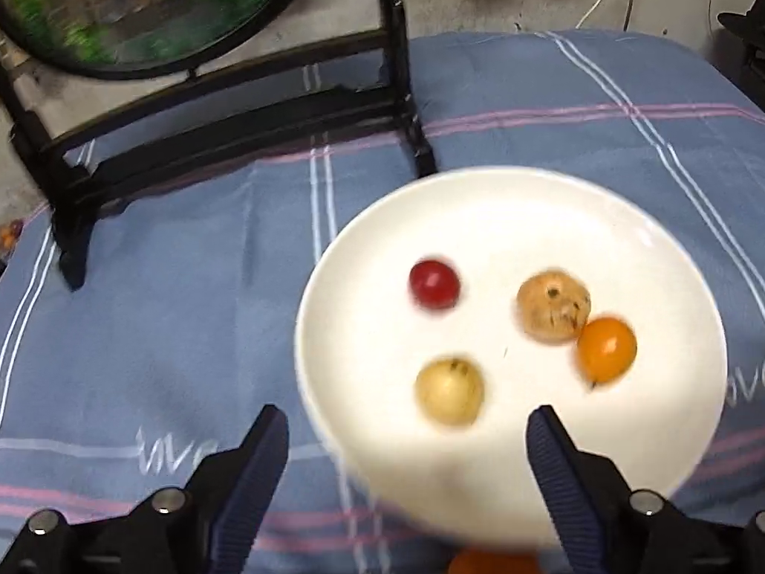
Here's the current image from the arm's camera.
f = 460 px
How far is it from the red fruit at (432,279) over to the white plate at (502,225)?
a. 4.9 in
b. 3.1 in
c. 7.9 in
b. 3.1 in

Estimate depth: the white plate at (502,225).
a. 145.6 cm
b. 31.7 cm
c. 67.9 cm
b. 31.7 cm

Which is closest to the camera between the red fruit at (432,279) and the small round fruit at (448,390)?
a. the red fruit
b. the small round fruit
b. the small round fruit

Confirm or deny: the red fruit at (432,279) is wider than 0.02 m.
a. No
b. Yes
b. Yes

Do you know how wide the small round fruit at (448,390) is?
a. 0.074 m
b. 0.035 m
b. 0.035 m

